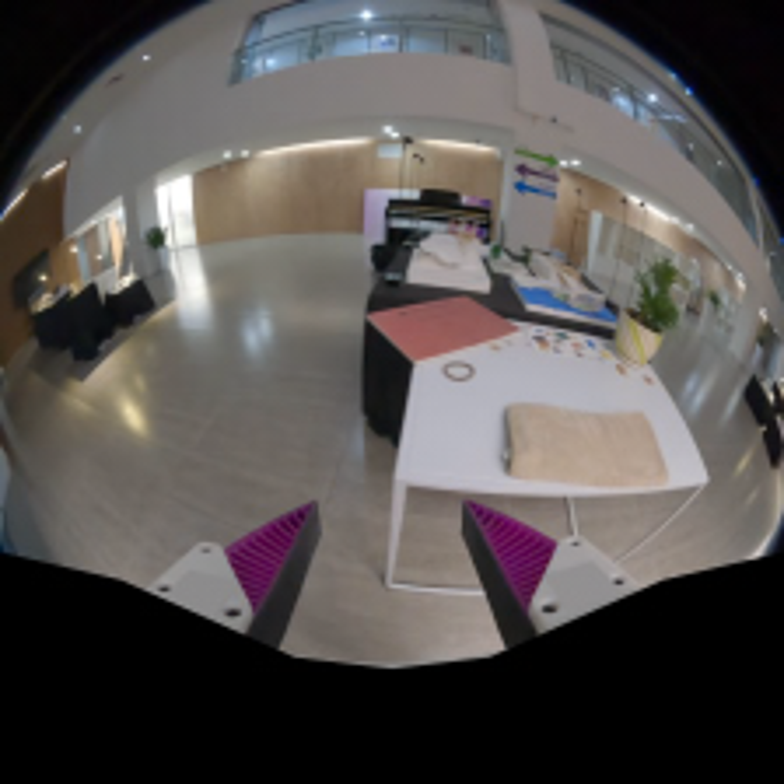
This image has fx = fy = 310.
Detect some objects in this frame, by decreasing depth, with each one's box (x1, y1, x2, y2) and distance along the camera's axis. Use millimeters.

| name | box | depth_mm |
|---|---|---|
| potted green plant | [147, 228, 168, 266] | 3619 |
| white cloth | [406, 234, 490, 294] | 1183 |
| blue board | [518, 287, 616, 326] | 1091 |
| red sheet | [368, 298, 518, 360] | 806 |
| folded beige towel | [508, 402, 668, 486] | 500 |

